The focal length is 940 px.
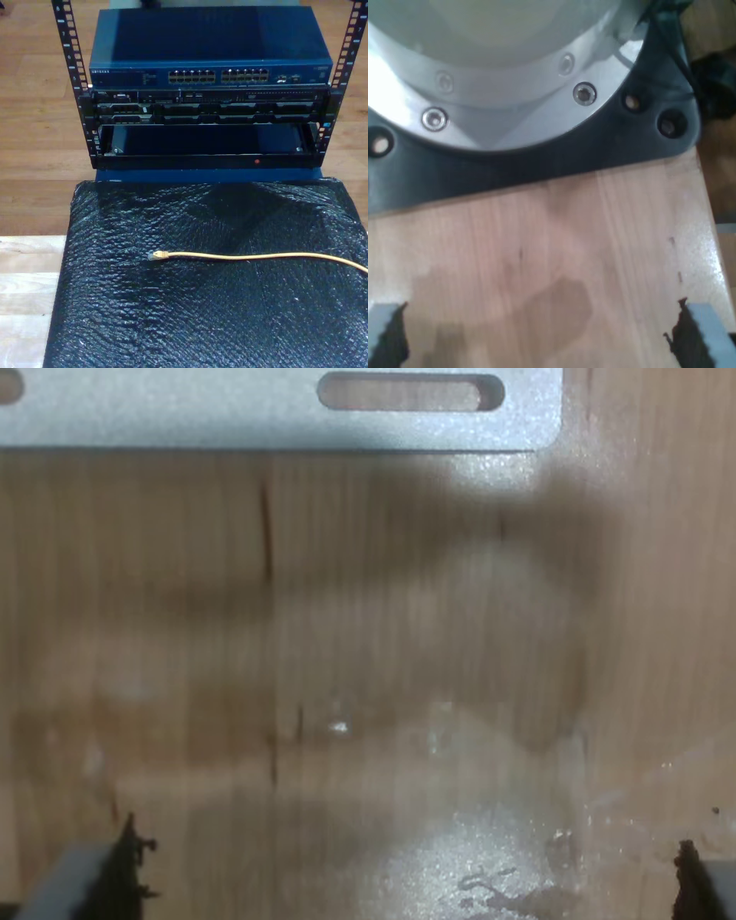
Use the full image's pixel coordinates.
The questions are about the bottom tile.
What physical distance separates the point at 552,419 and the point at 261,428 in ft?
0.163

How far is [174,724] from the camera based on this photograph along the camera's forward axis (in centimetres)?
16.9

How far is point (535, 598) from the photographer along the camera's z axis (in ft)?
0.567

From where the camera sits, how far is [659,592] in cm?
17.6

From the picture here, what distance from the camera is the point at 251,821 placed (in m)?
0.174

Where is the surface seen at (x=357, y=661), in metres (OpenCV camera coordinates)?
(-0.002, 0.003, 0.171)

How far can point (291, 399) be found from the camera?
156 millimetres

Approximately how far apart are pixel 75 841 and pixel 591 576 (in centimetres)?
10.5

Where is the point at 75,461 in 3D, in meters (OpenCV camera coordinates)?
(-0.048, -0.030, 0.159)

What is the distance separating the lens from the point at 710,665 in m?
0.179

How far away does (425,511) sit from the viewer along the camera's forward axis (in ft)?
0.549

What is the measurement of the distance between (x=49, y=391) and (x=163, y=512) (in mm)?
26

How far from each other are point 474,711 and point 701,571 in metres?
0.051

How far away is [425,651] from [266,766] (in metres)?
0.036

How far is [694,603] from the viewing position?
0.177m

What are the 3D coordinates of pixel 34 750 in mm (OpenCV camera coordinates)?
(-58, 18, 168)

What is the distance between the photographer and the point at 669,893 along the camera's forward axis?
0.187 m

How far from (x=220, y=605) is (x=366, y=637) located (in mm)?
27
